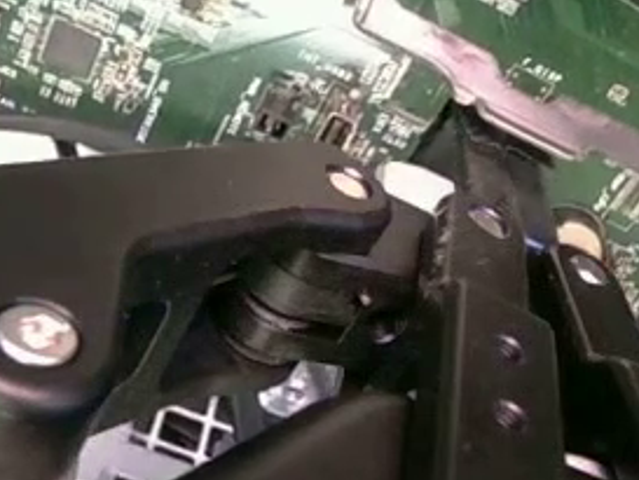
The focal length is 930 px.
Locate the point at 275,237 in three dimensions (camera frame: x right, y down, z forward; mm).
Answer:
(-5, 0, 102)

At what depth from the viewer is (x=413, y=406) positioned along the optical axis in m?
0.088

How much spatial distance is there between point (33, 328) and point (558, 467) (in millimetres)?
44

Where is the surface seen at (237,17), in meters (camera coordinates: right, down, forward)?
(-0.017, -0.048, 0.200)

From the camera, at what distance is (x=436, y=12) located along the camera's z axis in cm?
19.6

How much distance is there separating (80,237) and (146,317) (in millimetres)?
17

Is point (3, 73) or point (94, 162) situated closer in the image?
point (94, 162)

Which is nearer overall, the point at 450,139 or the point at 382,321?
the point at 382,321

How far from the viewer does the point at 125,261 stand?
8.4cm

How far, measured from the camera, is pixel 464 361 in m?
0.086

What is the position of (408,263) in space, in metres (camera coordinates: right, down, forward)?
(0.011, 0.003, 0.117)

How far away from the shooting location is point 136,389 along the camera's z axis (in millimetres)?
97

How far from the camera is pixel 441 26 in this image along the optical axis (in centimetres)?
19.7

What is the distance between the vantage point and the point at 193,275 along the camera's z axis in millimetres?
97

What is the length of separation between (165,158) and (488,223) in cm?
4.5

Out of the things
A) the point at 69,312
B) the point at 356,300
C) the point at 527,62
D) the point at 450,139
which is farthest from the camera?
the point at 527,62

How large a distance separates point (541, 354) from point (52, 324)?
0.048 meters

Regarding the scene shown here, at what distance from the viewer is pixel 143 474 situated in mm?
173

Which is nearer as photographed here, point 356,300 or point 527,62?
point 356,300

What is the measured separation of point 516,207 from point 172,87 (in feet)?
0.337

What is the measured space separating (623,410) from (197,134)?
144 millimetres

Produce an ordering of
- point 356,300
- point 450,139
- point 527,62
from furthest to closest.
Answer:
point 527,62 > point 450,139 > point 356,300

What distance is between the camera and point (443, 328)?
92 millimetres
